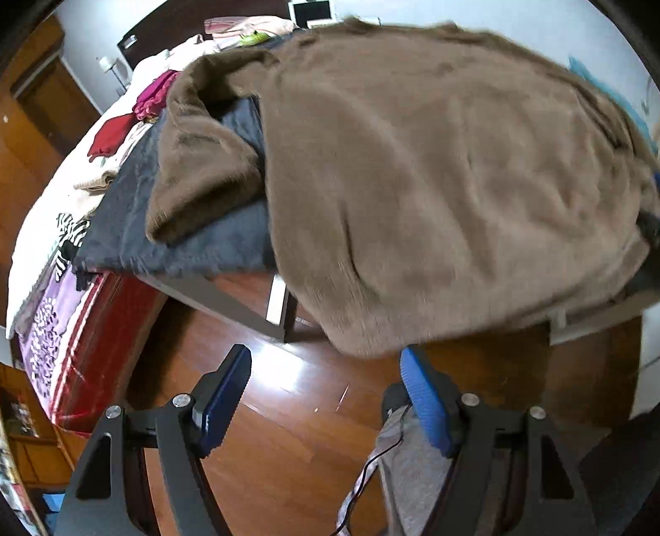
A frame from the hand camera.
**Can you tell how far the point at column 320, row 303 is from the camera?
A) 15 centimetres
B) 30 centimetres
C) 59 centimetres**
A

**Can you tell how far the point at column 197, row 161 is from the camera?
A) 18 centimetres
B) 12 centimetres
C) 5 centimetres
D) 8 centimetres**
A

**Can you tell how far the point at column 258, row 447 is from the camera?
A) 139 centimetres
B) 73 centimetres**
B

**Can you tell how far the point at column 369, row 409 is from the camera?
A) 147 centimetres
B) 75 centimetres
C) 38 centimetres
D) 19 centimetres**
B

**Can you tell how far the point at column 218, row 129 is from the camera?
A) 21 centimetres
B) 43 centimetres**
A

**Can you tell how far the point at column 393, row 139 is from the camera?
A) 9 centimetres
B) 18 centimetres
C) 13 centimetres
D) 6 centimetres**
B

